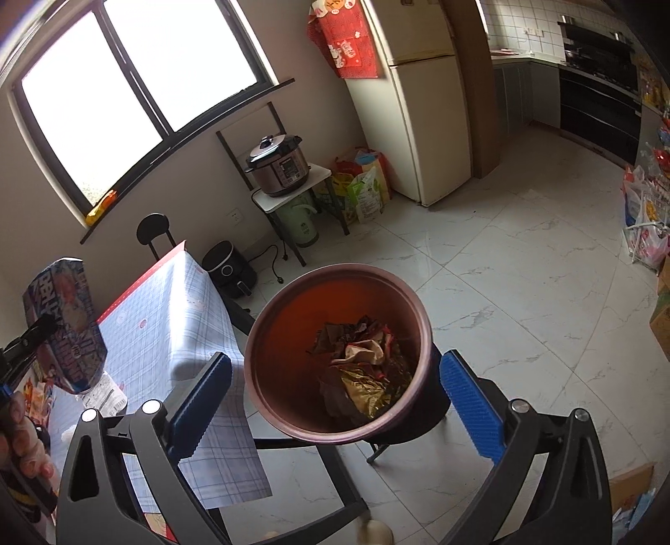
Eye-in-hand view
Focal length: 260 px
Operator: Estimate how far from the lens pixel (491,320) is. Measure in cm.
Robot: 92.6cm
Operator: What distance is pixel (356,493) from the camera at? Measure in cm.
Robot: 66.7cm
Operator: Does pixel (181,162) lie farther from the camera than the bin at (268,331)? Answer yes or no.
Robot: Yes
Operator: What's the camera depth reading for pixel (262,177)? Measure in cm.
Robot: 115.2cm
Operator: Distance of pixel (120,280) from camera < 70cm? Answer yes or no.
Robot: No
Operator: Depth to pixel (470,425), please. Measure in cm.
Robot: 7.4cm
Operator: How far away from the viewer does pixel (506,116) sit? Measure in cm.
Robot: 146.6cm
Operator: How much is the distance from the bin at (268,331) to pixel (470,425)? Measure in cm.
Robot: 35.6cm
